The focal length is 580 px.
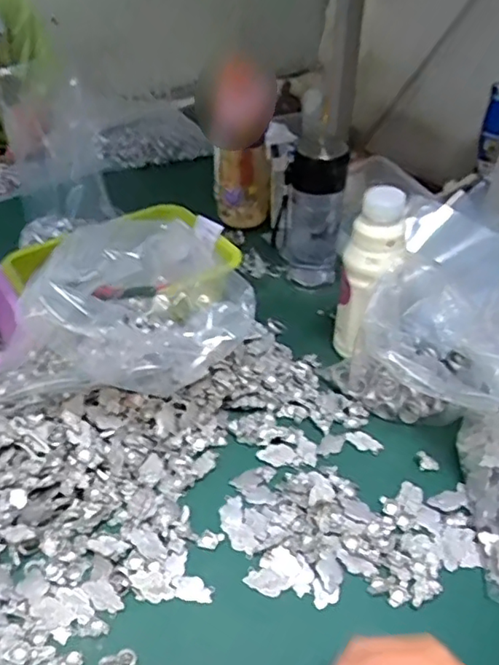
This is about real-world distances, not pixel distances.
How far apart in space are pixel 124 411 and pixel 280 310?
30.3cm

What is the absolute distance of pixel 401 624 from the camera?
1.478 ft

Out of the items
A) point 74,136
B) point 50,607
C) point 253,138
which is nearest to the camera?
point 50,607

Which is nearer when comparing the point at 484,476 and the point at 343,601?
the point at 343,601

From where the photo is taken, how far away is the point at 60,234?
2.779ft

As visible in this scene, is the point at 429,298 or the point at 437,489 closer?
the point at 437,489

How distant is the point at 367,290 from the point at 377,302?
0.166 ft

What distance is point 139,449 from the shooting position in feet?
1.867

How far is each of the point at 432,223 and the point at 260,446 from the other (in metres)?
0.424

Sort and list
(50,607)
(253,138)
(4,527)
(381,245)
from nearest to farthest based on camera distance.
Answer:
1. (50,607)
2. (4,527)
3. (381,245)
4. (253,138)

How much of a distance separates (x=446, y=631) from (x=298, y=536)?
0.141 metres

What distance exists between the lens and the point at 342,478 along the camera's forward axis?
560mm

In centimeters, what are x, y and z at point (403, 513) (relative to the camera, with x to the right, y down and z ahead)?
(14.4, 17.0, 53.4)

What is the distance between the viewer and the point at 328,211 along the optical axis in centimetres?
78.9

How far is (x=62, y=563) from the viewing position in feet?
1.570

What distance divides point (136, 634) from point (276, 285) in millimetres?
526

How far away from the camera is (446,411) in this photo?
0.613 metres

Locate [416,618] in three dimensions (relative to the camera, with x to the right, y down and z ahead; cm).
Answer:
(13.6, 23.3, 45.4)

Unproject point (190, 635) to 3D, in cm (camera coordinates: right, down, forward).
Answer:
(-4.7, 24.4, 43.8)

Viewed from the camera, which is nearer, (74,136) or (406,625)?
(406,625)

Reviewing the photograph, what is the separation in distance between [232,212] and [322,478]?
1.703 feet

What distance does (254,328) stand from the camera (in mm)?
719

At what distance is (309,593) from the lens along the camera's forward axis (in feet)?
1.535
